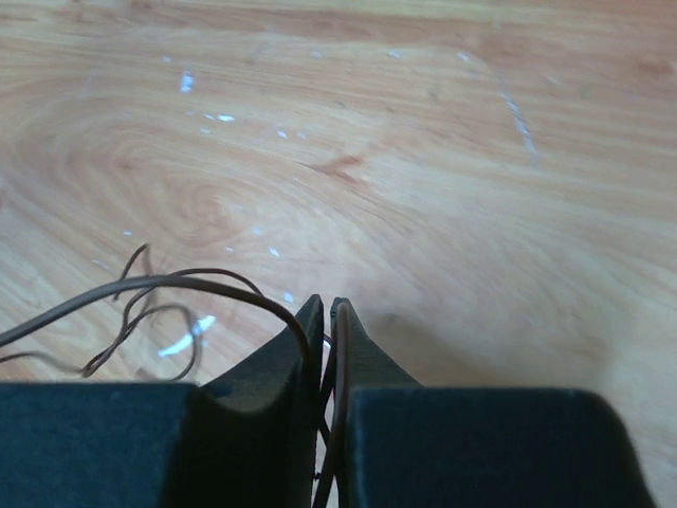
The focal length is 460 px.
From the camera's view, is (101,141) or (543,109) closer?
(543,109)

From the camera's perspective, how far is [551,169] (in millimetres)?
146

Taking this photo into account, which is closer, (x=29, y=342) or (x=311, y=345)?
(x=311, y=345)

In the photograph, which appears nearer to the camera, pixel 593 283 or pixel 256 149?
pixel 593 283

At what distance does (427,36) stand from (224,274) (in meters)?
0.130

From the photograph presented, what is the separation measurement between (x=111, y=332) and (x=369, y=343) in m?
0.169

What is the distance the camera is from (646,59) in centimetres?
14.1

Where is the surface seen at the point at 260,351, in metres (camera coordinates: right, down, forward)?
(-0.017, 0.021, 0.099)

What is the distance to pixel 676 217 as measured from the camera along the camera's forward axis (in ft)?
0.417

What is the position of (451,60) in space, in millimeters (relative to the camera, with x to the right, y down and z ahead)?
(44, -74, 173)

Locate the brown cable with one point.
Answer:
[168, 284]

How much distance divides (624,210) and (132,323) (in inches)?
8.20

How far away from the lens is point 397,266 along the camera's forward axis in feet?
0.535

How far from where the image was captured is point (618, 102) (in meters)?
0.142

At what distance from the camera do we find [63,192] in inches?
10.80

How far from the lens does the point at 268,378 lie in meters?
0.084

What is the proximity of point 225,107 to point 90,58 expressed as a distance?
140mm

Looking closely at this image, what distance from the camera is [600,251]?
0.134 meters
